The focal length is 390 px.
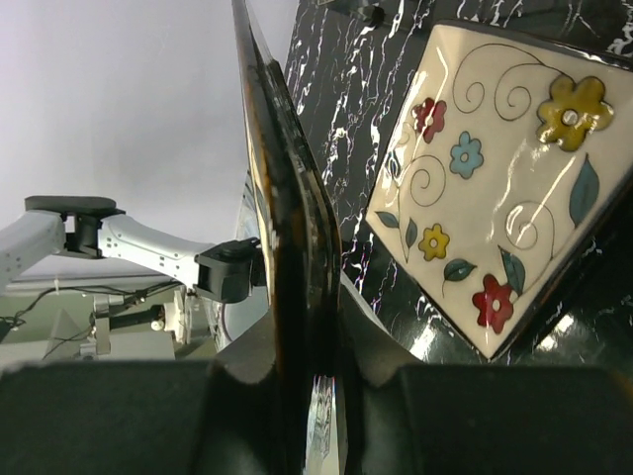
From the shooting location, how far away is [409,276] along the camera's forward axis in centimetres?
36.5

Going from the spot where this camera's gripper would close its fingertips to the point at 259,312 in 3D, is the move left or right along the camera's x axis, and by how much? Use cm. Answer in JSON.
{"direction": "left", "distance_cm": 12.2}

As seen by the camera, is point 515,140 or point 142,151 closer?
point 515,140

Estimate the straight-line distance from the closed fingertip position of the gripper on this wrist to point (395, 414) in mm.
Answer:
109

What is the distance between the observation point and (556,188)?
0.803ft

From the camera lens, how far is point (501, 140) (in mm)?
281

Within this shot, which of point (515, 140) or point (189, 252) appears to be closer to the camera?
point (515, 140)

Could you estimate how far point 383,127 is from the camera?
17.10 inches

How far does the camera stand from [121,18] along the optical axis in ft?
2.022

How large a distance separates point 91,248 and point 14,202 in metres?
0.236

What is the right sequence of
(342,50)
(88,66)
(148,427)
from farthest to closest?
(88,66) > (342,50) > (148,427)

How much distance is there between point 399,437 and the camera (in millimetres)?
39

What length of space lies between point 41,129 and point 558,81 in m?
0.763

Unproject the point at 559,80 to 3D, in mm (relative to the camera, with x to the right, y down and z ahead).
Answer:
(150, -101, 240)

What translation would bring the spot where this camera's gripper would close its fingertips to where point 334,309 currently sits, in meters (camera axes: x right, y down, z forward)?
(0.006, -0.001, -0.045)

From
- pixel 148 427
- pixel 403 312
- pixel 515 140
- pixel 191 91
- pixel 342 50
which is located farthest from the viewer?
pixel 191 91

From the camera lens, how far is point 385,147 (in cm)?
43.0

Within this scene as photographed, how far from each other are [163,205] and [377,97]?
56.5cm

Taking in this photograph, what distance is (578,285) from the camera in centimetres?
25.2

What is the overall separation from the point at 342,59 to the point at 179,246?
0.353 meters

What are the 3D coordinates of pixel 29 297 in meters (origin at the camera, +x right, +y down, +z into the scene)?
(-0.624, 0.119, 0.821)

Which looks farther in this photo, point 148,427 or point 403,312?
point 403,312

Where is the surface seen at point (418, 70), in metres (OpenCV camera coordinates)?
(0.090, -0.156, 0.353)

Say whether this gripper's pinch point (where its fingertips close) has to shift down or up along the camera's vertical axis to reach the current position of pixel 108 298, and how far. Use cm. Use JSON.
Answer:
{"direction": "down", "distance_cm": 10.9}

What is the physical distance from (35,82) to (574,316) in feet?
2.593

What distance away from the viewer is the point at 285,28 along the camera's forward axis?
0.688 m

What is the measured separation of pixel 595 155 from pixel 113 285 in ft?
3.008
